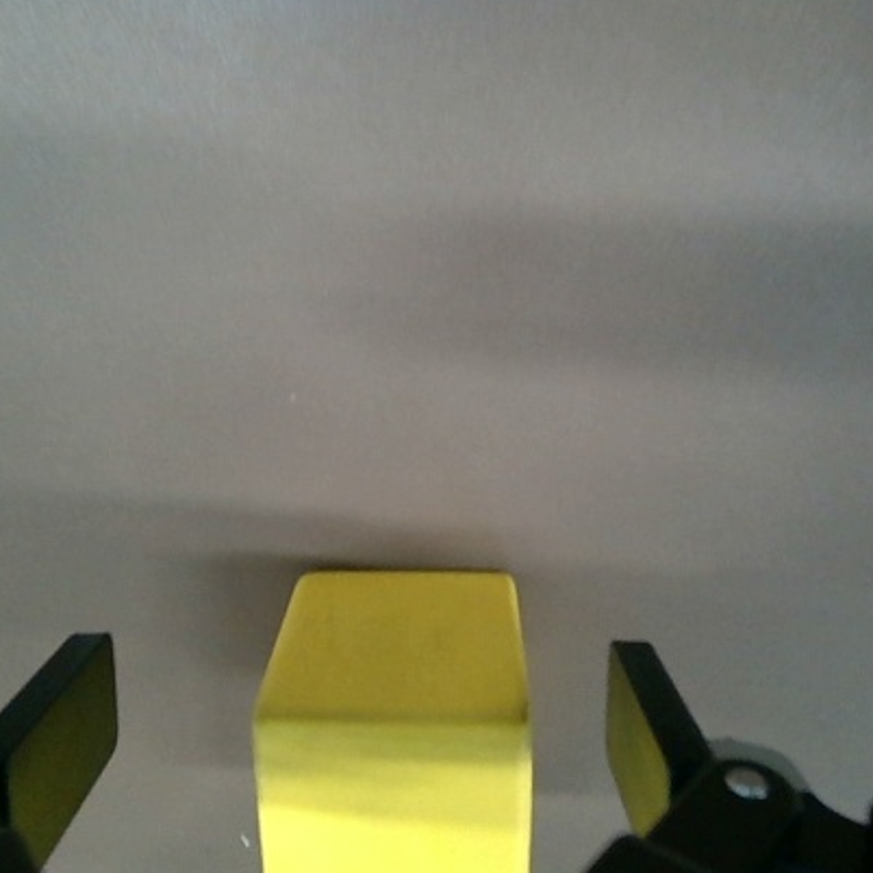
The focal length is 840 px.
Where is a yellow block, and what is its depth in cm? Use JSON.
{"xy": [391, 711], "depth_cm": 14.9}
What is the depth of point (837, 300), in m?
0.175
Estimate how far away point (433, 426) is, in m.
0.184
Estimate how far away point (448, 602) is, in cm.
18.1
